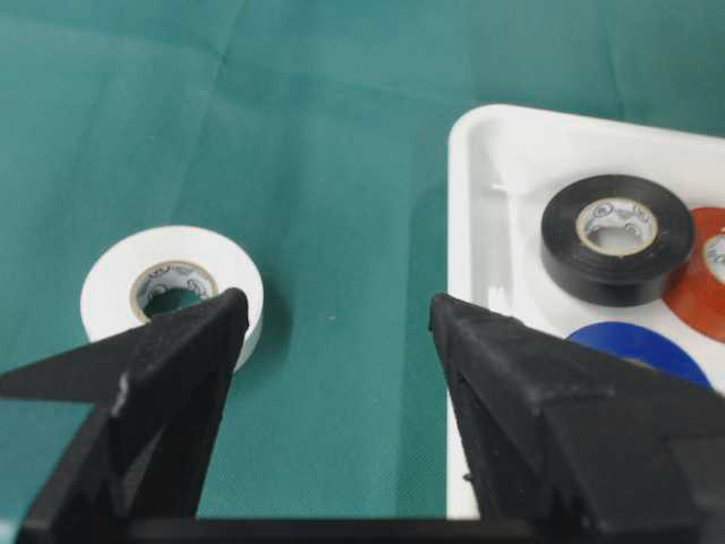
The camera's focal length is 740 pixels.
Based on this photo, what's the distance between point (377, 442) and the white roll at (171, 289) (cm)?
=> About 11.7 centimetres.
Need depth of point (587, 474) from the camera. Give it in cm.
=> Somewhere near 7.9 centimetres.
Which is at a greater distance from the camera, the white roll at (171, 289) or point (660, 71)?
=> Looks like point (660, 71).
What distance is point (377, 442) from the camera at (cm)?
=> Depth: 30.8 centimetres.
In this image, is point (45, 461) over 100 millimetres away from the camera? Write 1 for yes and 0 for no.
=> 0
